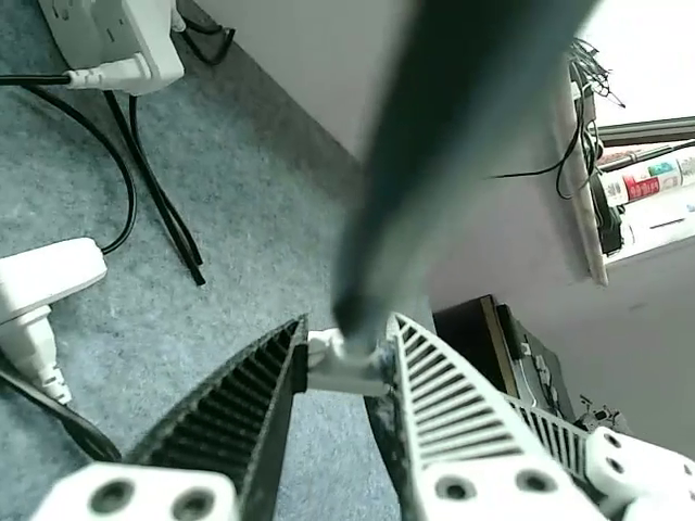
From this vantage point, how far off is the white plug seen at (342, 368), in centimeters? Answer in JSON.
=> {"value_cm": 12.7}
Find the depth of the spot at pixel (551, 274). In centimeters, please. Answer in JSON.
=> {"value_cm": 138.6}
Give an estimate of the distance between the spot at pixel (187, 328) and the white plug seen at (342, 368). In centimeters, please. Answer in JSON.
=> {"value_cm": 18.2}
